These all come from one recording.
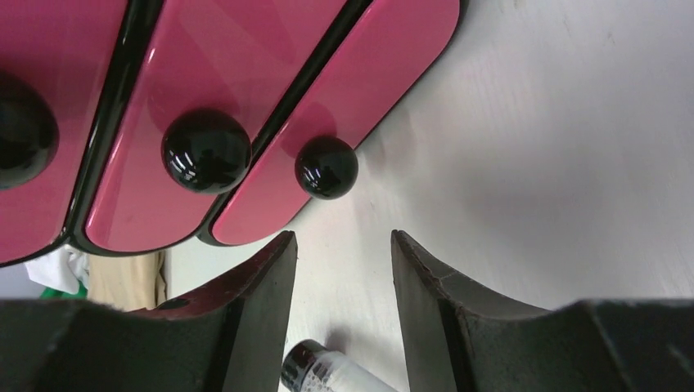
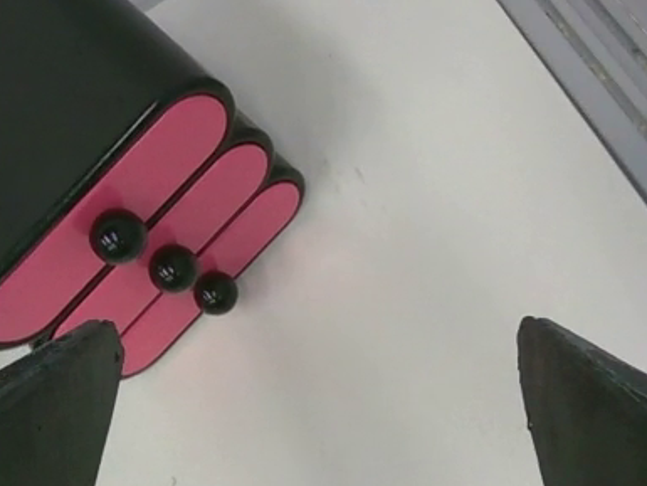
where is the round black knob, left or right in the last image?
left
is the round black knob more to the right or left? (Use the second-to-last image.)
left
